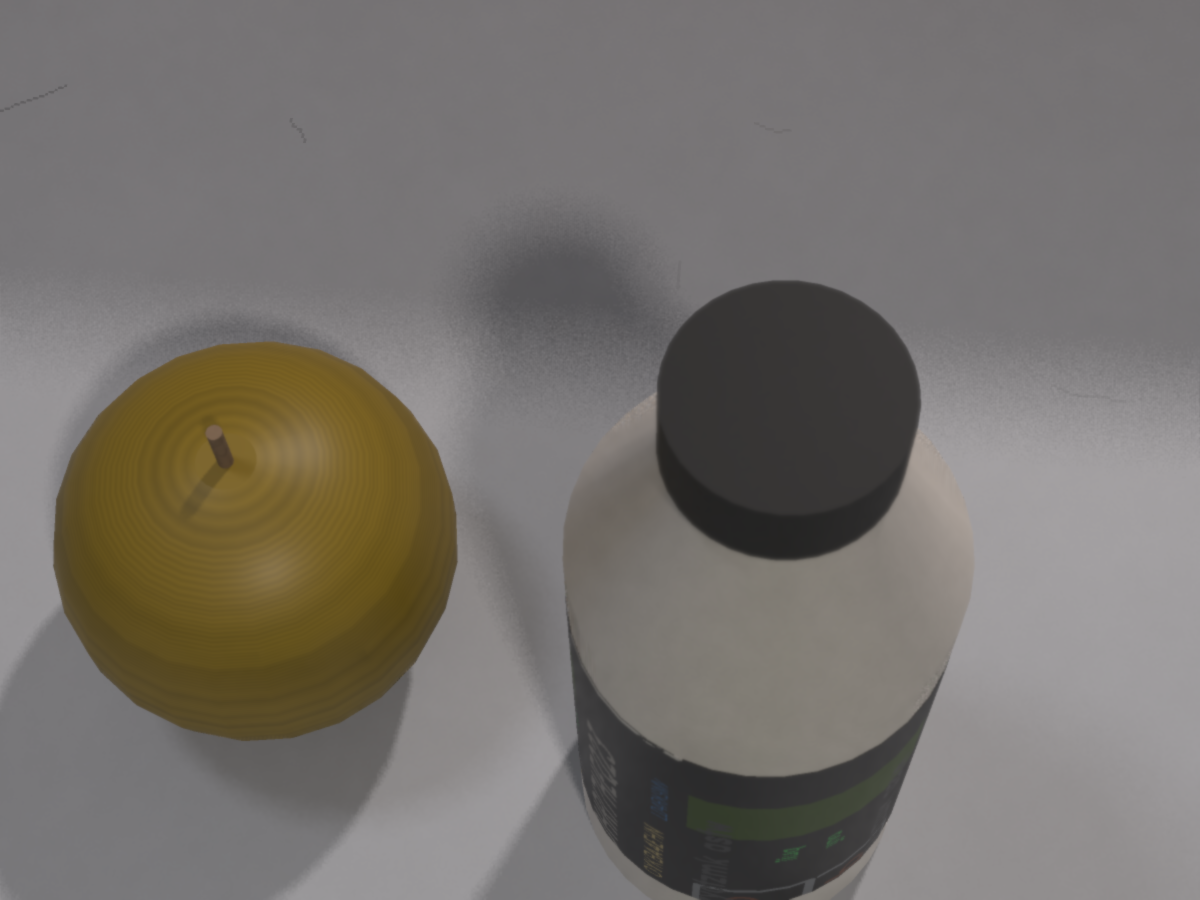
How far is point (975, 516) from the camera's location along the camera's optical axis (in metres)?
0.39

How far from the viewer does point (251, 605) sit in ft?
1.07

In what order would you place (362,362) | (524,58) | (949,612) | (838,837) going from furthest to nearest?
(524,58)
(362,362)
(838,837)
(949,612)

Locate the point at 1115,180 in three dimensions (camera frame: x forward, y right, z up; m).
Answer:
(0.423, 0.102, 0.053)

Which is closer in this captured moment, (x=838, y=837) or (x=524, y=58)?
(x=838, y=837)

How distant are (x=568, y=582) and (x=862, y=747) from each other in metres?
0.04

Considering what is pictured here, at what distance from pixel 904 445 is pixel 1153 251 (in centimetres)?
19.5

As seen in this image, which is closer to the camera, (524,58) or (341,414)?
(341,414)

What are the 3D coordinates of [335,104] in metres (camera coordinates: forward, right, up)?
(0.434, -0.054, 0.070)

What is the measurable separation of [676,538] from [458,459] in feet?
0.48

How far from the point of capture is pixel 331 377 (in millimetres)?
346

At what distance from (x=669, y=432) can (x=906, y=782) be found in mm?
150

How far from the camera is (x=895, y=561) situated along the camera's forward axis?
0.851 ft

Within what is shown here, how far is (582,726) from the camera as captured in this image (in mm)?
322

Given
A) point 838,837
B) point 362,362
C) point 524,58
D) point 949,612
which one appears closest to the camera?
point 949,612

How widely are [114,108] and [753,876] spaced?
0.21 m

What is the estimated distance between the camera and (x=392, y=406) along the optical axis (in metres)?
0.35

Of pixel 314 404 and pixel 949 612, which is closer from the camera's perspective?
pixel 949 612

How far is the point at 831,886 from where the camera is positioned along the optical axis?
35.3 centimetres

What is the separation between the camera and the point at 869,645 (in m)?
0.26

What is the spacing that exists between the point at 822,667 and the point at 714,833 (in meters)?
0.06

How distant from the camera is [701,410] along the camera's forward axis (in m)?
0.24

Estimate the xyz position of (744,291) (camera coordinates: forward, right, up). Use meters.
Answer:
(0.248, 0.017, 0.018)
